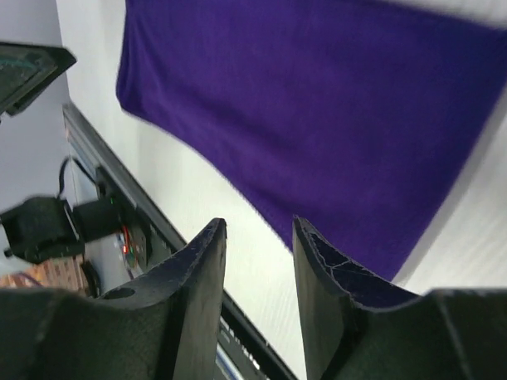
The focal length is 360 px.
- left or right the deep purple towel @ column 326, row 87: Right.
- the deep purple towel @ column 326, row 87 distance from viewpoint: 19.5 cm.
